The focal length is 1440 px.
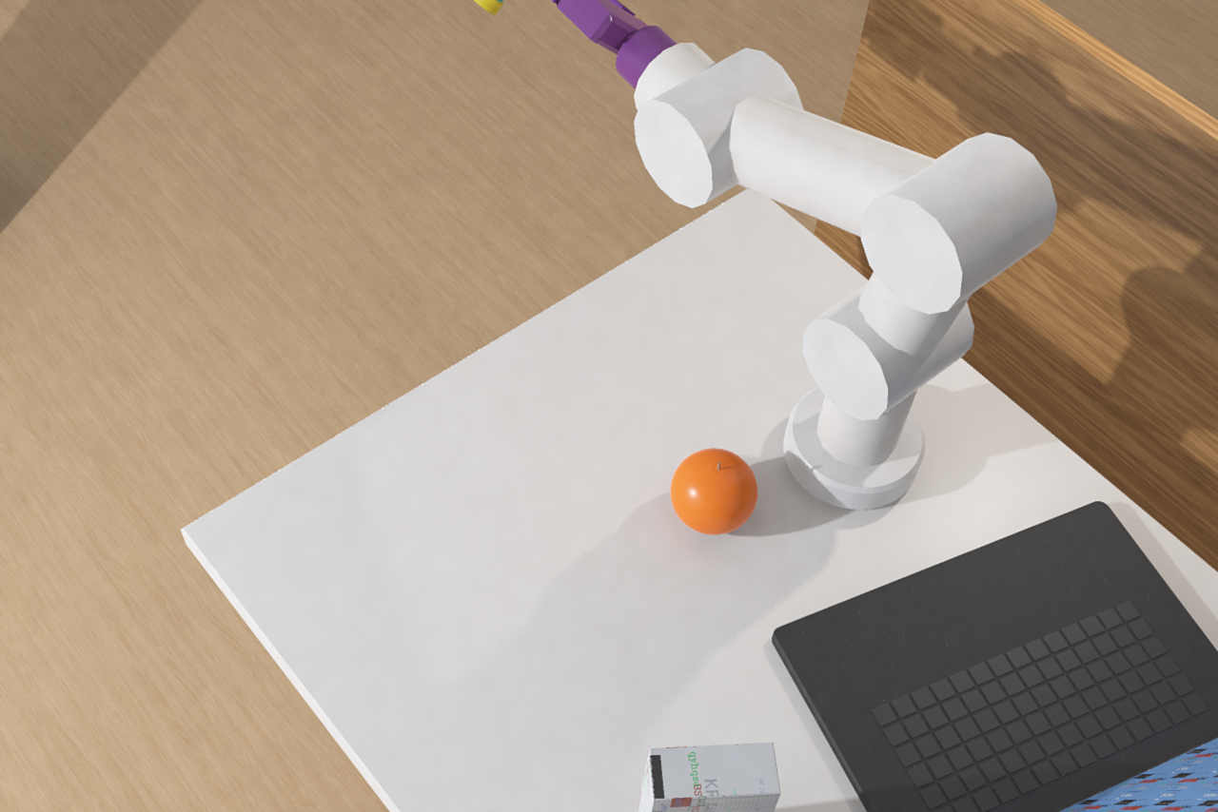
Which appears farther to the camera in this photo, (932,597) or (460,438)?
(460,438)

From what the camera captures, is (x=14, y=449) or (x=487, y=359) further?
(x=14, y=449)

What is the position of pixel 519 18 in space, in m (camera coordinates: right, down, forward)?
(-0.192, -0.828, 3.074)

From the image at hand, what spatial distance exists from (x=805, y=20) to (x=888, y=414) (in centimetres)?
206.6

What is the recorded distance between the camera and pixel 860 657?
3.989ft

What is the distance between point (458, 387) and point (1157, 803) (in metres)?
0.71

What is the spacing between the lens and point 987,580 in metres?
1.27

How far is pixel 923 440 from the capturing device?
1325 millimetres

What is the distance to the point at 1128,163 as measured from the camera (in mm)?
1326

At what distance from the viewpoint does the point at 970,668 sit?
121.3 centimetres

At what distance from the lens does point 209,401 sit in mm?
2450

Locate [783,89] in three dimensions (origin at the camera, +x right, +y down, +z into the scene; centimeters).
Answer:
(14.3, -26.0, 118.1)

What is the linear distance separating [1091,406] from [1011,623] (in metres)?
0.39

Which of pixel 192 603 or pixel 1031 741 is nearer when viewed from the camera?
pixel 1031 741

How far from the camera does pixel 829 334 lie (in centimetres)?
118.2

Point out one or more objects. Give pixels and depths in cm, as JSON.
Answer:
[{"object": "laptop", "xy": [1018, 680], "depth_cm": 120.9}]

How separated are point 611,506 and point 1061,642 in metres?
0.41

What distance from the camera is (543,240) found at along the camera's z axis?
8.871ft
